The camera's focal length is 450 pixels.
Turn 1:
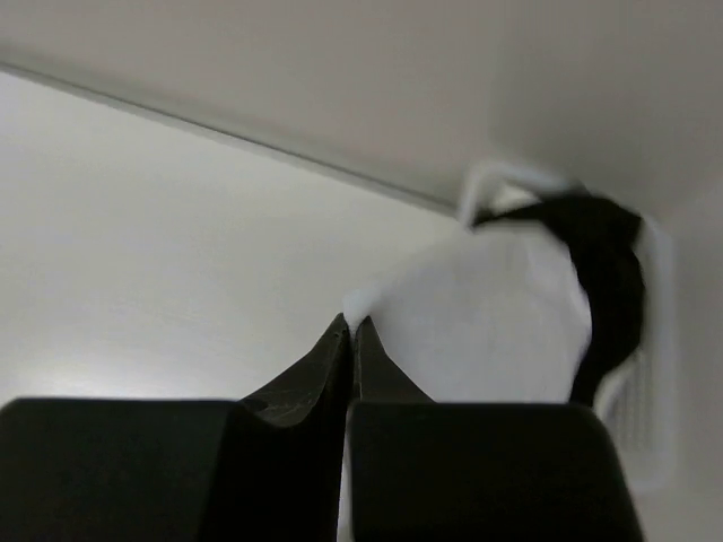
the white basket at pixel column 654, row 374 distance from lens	0.516 m.
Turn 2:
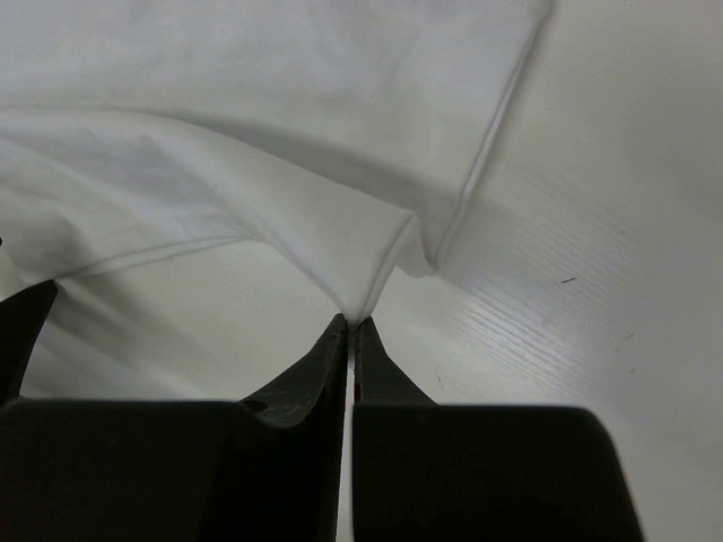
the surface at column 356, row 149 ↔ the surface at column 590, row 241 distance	0.124 m.
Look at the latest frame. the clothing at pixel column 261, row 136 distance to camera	0.230 m.
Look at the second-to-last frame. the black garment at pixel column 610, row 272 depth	0.542 m.
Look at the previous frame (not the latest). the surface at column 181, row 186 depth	0.633 m.
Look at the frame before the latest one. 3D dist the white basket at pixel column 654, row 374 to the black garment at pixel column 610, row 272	0.128 m.
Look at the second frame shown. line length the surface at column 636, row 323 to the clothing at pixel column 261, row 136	0.219 m.
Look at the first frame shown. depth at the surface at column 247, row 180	0.656 m.
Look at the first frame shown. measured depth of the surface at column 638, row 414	0.504 m.
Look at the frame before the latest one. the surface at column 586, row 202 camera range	0.558 m.
